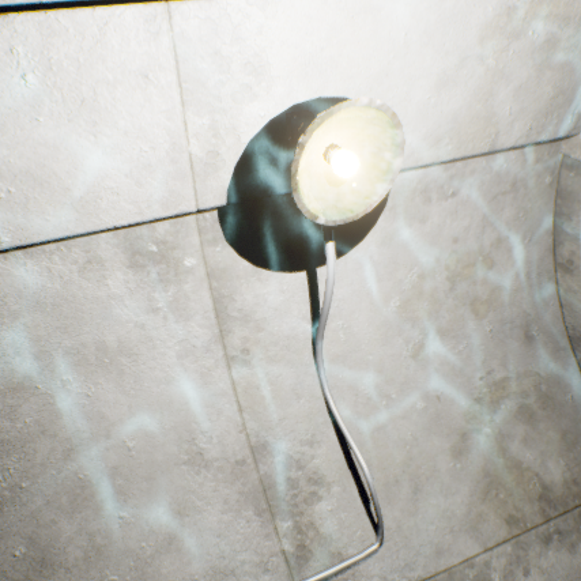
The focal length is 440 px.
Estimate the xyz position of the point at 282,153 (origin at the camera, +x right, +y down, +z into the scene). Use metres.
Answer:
(-0.04, -0.64, 2.17)

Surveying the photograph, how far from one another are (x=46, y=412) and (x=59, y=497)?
0.47 metres

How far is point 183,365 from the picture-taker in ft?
8.00

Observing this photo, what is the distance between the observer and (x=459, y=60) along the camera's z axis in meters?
2.28

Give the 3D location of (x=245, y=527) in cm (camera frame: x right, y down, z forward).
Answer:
(-26, 138, 238)

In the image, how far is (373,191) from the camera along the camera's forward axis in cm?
191

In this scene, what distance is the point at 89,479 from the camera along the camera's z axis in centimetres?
225

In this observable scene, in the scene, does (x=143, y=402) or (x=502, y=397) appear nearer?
(x=143, y=402)

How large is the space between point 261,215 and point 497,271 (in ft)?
5.85

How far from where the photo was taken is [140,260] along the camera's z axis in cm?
225

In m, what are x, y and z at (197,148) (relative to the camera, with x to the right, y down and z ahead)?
(-0.41, -0.61, 1.99)

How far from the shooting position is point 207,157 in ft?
6.66

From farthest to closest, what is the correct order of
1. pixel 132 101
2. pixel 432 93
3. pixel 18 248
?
pixel 432 93 > pixel 18 248 > pixel 132 101

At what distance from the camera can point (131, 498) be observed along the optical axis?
2284 mm

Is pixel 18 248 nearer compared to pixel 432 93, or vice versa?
pixel 18 248

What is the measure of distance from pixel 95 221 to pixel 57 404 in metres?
1.02

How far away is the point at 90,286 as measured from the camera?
2.19 metres

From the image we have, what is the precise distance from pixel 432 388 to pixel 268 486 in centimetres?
128

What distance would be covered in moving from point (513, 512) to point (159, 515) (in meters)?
2.21

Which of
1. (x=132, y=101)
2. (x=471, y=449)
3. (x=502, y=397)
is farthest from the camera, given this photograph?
(x=502, y=397)

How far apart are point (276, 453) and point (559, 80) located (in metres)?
2.65

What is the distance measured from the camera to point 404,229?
2821 mm

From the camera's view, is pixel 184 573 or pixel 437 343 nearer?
pixel 184 573
